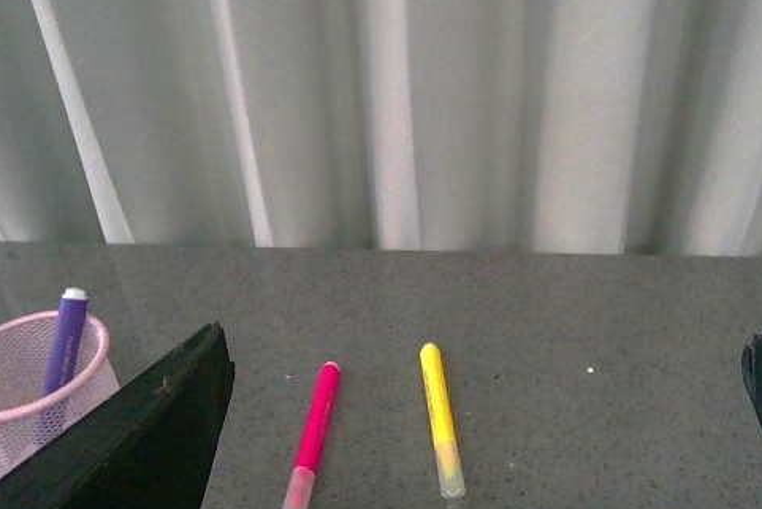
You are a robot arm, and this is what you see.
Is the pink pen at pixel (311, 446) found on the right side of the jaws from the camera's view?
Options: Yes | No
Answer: No
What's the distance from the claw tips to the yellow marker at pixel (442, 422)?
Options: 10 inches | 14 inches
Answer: 14 inches
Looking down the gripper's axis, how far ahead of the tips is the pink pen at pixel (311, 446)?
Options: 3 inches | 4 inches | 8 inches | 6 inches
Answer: 8 inches
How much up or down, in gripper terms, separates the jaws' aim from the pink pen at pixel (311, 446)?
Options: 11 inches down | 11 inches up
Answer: 11 inches down
